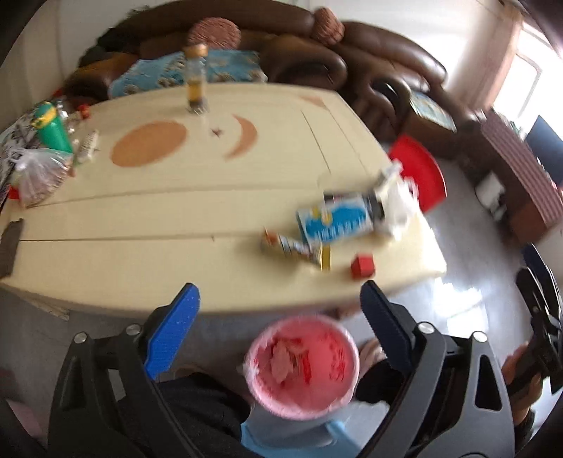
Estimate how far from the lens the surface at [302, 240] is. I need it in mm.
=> 352 millimetres.
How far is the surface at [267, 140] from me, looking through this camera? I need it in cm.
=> 49.0 centimetres.
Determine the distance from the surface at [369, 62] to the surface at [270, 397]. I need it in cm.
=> 170.3 centimetres.
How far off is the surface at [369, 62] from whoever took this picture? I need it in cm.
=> 101.4 centimetres.
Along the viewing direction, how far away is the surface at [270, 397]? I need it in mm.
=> 397 millimetres.
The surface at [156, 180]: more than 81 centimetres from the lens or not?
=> No.
